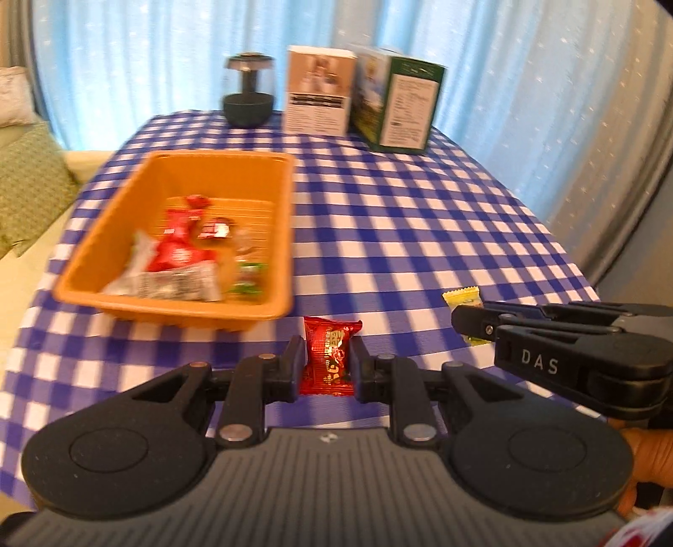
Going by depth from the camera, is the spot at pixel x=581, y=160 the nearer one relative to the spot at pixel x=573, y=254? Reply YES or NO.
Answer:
YES
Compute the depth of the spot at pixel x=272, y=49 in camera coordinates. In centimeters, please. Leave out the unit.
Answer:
75
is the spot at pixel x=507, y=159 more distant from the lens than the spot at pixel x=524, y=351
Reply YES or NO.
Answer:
YES
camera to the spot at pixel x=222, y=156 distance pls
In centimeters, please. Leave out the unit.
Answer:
39
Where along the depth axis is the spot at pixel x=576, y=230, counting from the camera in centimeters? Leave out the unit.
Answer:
100
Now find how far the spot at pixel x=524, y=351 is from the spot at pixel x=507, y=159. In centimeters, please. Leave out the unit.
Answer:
101
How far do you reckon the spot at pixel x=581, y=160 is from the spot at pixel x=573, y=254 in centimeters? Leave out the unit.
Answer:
41
